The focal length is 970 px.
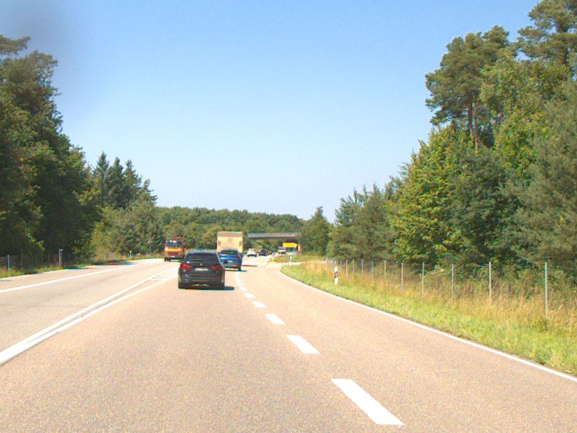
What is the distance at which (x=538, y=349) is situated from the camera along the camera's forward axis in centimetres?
1550

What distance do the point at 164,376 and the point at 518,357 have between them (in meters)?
6.22

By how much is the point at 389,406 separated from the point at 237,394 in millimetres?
1612

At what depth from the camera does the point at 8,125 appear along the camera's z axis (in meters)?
66.7

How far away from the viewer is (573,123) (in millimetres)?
36034

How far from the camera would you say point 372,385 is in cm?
1117

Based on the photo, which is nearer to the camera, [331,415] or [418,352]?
[331,415]

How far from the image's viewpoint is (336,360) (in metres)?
13.6

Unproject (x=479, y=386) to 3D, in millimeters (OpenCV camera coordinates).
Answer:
(2242, 1907, 11599)

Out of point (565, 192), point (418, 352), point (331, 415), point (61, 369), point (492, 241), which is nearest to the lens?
point (331, 415)

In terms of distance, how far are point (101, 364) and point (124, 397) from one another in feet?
9.38

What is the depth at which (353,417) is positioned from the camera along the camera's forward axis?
9.00 meters

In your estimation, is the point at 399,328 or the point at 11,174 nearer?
the point at 399,328

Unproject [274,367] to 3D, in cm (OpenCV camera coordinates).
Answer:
(-19, 187, 1262)

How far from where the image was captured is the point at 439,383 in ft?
38.2

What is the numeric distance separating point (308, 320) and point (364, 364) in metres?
8.44

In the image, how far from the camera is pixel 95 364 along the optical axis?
41.0ft

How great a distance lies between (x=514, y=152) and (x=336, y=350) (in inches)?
1492

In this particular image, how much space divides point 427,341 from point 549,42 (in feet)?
185

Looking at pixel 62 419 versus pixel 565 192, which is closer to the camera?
pixel 62 419

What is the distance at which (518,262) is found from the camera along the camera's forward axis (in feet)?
142

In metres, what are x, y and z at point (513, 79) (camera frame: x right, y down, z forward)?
(12.46, -7.27, 55.50)

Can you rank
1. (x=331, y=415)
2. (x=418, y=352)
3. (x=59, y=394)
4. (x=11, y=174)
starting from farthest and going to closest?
(x=11, y=174) > (x=418, y=352) > (x=59, y=394) > (x=331, y=415)
